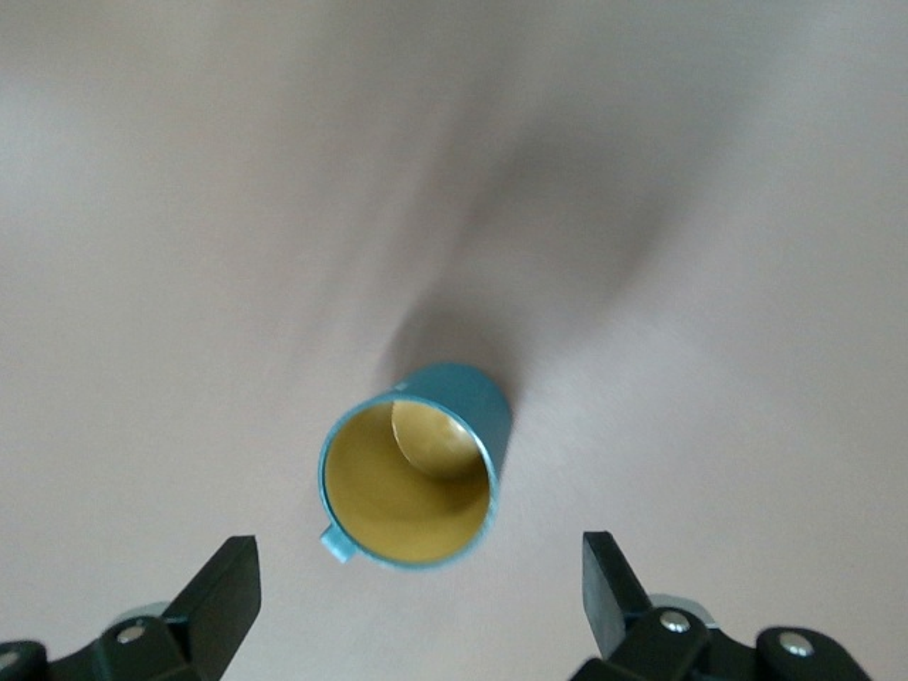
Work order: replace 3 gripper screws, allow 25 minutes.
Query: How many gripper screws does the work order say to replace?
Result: The work order says to replace 3 gripper screws.
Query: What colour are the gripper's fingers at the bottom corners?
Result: The gripper's fingers are black.
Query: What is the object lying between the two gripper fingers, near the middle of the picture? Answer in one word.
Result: Mug
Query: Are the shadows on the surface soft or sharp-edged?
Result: Soft and blurry
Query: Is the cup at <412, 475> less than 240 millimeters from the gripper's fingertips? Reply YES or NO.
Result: YES
